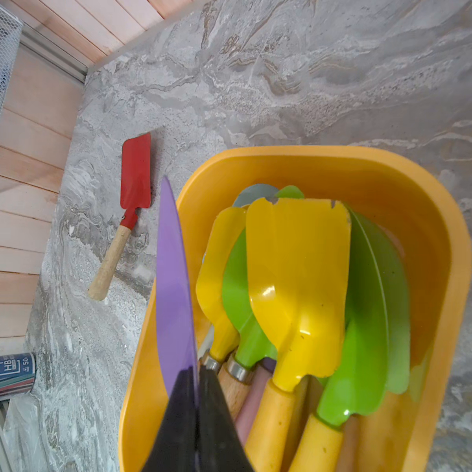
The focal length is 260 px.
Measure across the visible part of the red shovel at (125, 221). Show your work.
Actual size ≈ 17.9 cm
Opposite edges: (111, 280), (146, 133)
Apparent size = √((146 − 111)² + (280 − 133)²) = 151 px
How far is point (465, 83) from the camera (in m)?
0.155
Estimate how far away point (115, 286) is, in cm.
35.5
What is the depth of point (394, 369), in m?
0.130
